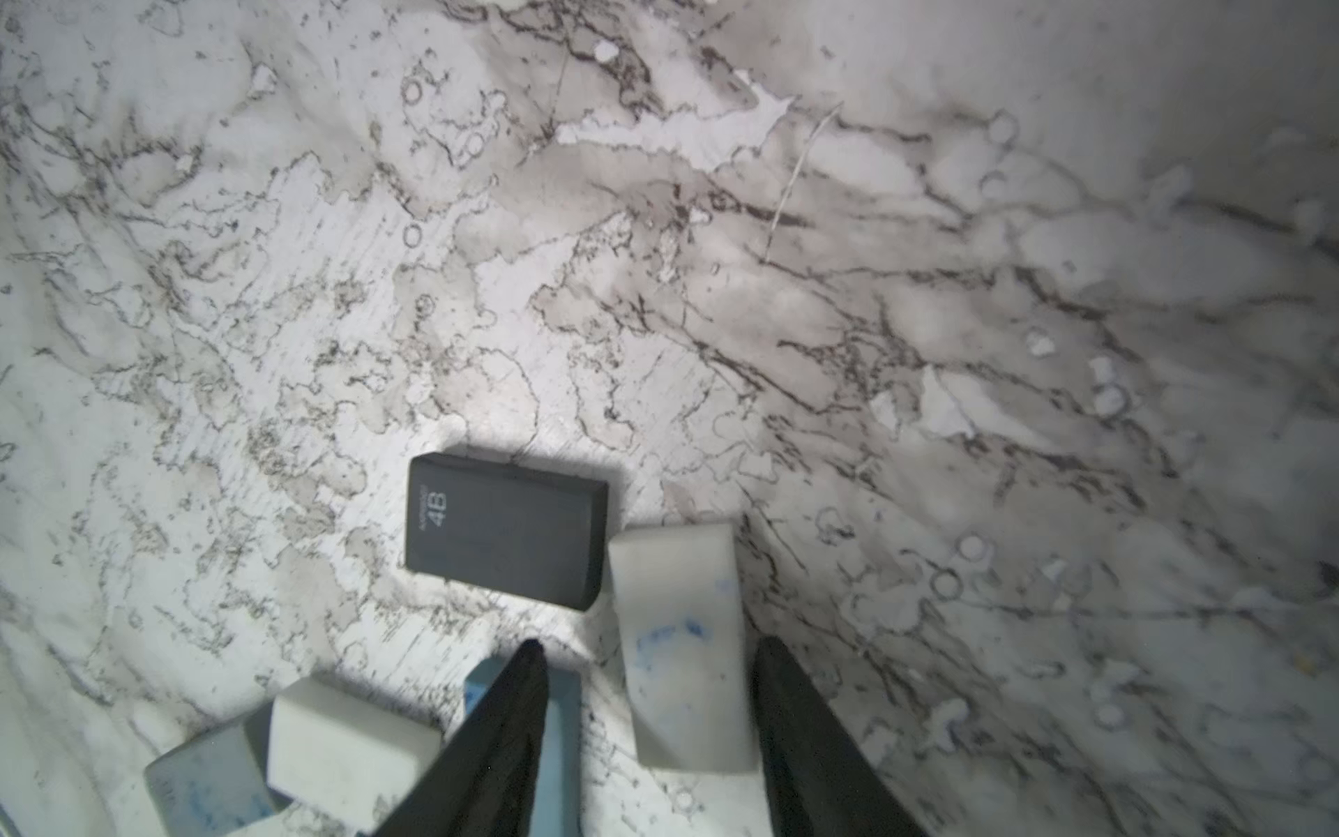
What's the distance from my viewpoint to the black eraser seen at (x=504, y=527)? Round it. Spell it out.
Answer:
Ten centimetres
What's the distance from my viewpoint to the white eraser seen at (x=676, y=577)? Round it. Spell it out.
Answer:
Nine centimetres
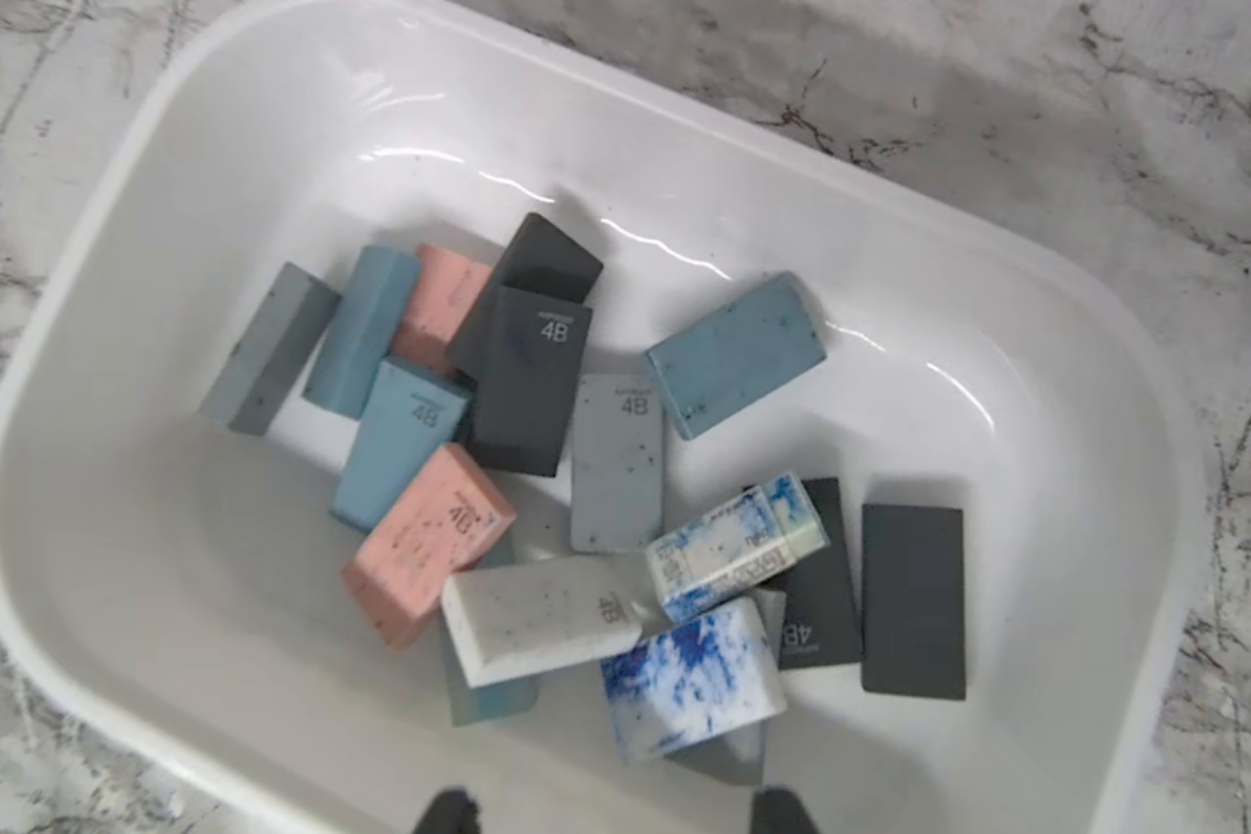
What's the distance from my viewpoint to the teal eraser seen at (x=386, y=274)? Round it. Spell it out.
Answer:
Twenty-five centimetres
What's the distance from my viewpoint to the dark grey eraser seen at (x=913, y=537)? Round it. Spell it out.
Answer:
Twenty-four centimetres
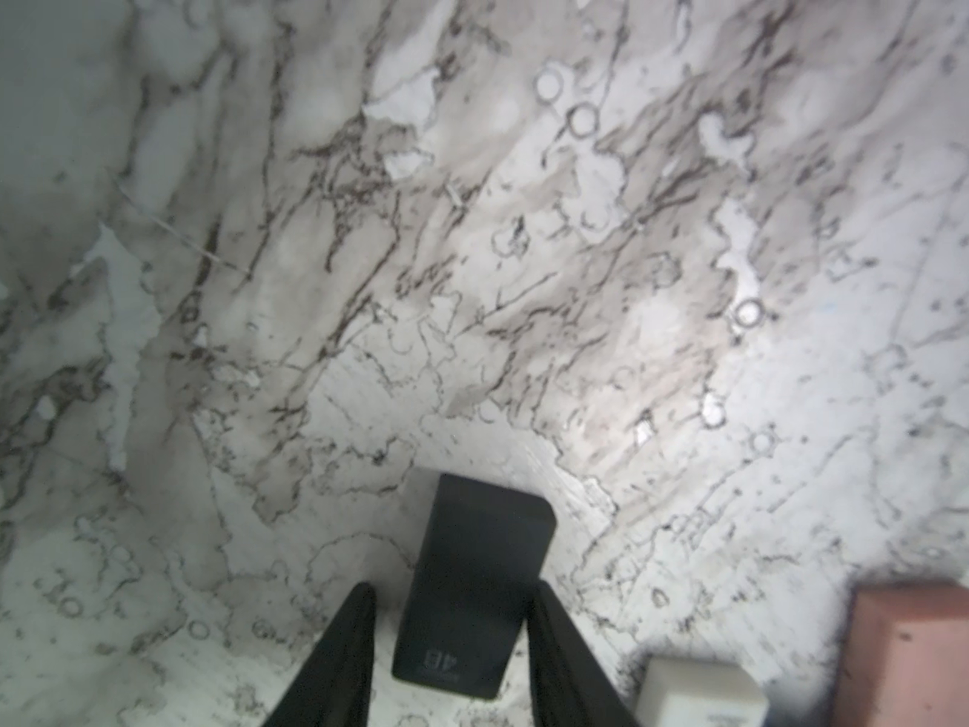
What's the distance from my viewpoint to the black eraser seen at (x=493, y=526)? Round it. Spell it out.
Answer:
Eight centimetres
